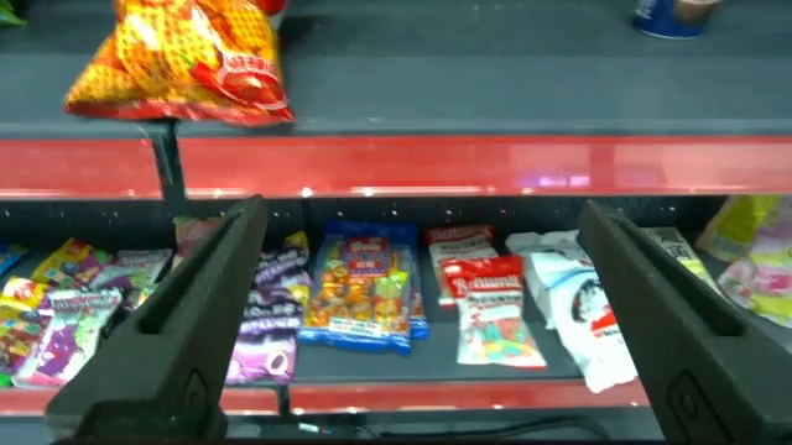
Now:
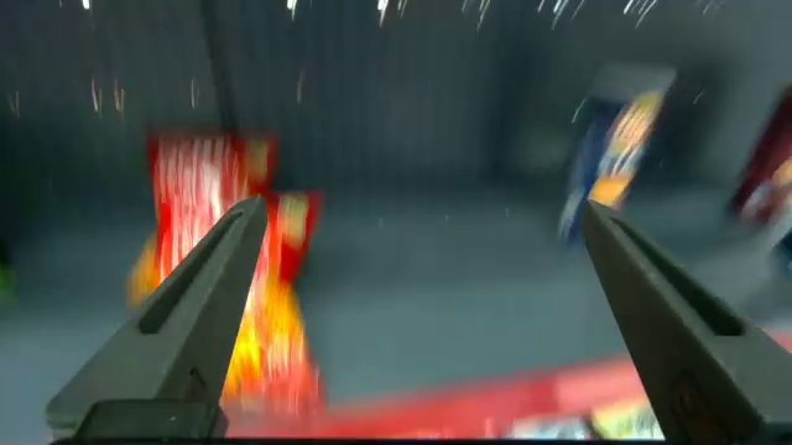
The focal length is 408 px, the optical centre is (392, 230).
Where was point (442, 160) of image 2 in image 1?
out of view
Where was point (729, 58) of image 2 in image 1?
out of view
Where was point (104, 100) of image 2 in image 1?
out of view
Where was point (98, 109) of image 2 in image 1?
out of view
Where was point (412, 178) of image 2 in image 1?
out of view
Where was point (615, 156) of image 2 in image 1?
out of view
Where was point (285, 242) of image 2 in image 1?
out of view
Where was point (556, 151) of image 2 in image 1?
out of view
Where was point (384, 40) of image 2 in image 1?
out of view
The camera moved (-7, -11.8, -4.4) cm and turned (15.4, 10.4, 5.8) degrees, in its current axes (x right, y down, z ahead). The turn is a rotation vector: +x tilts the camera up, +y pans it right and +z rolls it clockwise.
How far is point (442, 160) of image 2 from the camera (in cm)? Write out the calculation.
Match in image 1: out of view, so can't triangulate
Estimated depth ≈ 55.2 cm
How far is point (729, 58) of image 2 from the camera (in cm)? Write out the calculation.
Match in image 1: out of view, so can't triangulate
Estimated depth ≈ 57.4 cm
